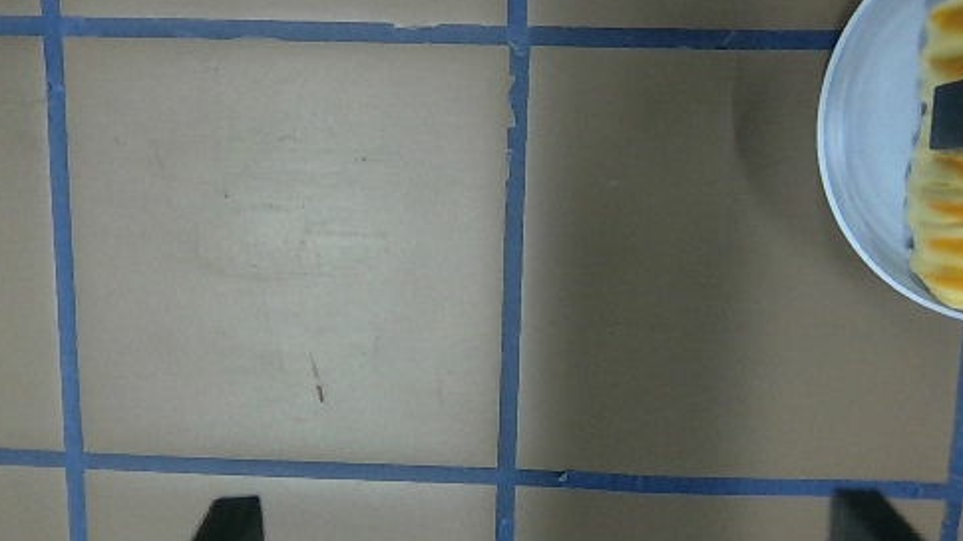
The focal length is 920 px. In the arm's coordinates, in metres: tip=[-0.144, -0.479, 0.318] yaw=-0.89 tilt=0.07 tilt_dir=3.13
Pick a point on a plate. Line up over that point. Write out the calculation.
Plate: pixel (862, 138)
Going straight down, the gripper lands at: (521, 189)
Error right in the image ≈ 0.171 m
Error up in the image ≈ 0.028 m
Image right, in the arm's axes = (cos(yaw), sin(yaw)) = (cos(-0.89), sin(-0.89)) = (0.629, -0.777)
Image up, in the arm's axes = (-sin(yaw), cos(yaw)) = (0.777, 0.629)
Move = error right × image right + error up × image up = 0.171 × (0.629, -0.777) + 0.028 × (0.777, 0.629) = (0.129, -0.115) m
Goal = tip + move = (-0.144, -0.479) + (0.129, -0.115) = (-0.015, -0.594) m
Length of the move = √(0.129² + (-0.115)²) = 0.173 m
Lined up before moving (within 0.02 m)? 0.173 ≥ 0.02, so no
